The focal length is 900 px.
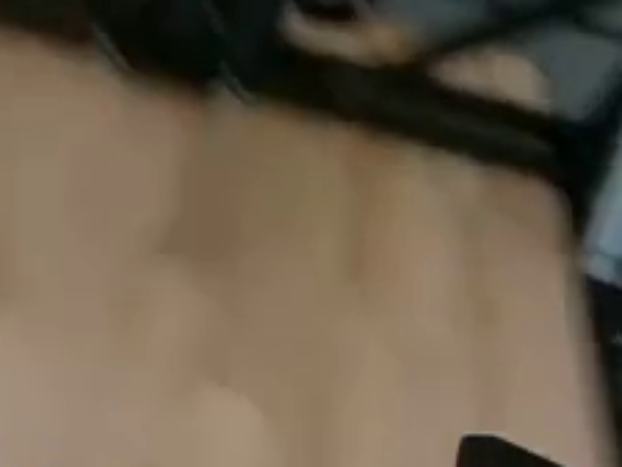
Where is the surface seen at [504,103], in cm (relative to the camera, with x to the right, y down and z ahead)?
(17.5, -12.0, 91.9)

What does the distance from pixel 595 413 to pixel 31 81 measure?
1.667 ft

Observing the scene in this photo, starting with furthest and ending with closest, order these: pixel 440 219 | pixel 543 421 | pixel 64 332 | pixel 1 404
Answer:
pixel 440 219 → pixel 543 421 → pixel 64 332 → pixel 1 404

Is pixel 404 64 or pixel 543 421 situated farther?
pixel 404 64

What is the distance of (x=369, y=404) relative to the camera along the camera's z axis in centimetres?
62.6

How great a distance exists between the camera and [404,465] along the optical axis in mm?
603

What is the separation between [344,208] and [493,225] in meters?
0.138

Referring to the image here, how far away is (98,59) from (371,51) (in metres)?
0.239

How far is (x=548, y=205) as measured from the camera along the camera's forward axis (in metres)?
0.863

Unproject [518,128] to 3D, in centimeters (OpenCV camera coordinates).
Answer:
(18.4, -9.4, 89.9)

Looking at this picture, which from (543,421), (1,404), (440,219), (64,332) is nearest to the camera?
(1,404)

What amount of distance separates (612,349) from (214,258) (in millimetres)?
329

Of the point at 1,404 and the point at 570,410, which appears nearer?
the point at 1,404

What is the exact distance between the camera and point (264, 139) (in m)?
0.785

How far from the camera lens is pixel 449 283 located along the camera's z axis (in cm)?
74.4

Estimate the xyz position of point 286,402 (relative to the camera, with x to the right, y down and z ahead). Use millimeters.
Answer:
(-18, 113, 601)

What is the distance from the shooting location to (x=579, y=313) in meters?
0.775

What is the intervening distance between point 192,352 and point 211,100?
27.8 cm

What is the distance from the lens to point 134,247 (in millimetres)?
644

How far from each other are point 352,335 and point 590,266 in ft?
0.827

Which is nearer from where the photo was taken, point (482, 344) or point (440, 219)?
point (482, 344)

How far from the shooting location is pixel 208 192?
713 mm

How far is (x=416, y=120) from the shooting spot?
851mm
